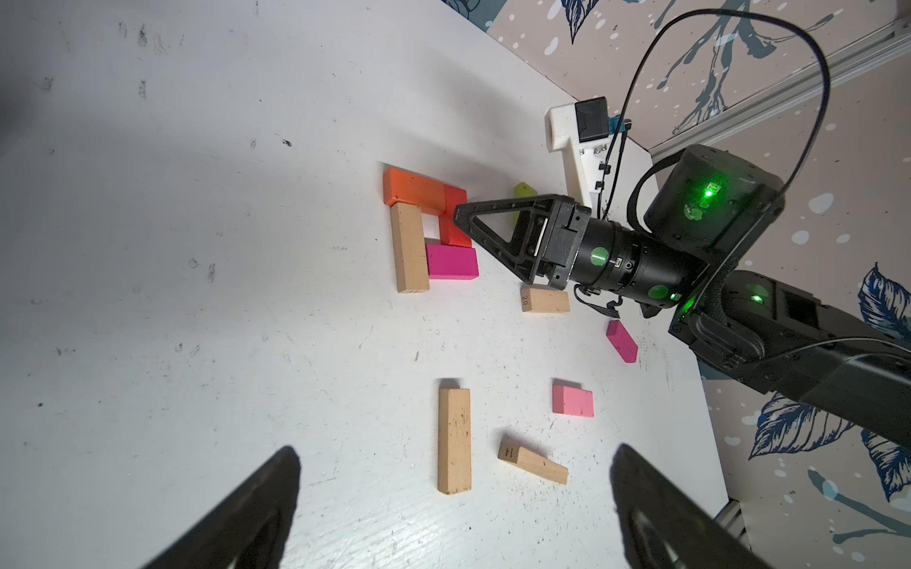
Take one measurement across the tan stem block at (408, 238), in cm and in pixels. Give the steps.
Actual size ~ 7.6 cm
Edge pixels: (405, 203), (413, 292)
Apparent size = sqrt((413 - 405)**2 + (292 - 203)**2) = 89 px
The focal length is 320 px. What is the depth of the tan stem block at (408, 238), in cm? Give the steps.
Distance from the camera = focal length * actual size / apparent size = 320 * 7.6 / 89 = 27.3 cm
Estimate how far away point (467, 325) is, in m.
0.321
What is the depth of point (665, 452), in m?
0.506
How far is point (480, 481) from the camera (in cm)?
29.0
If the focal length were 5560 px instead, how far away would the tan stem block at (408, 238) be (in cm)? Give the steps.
Distance from the camera = focal length * actual size / apparent size = 5560 * 7.6 / 89 = 474.8 cm
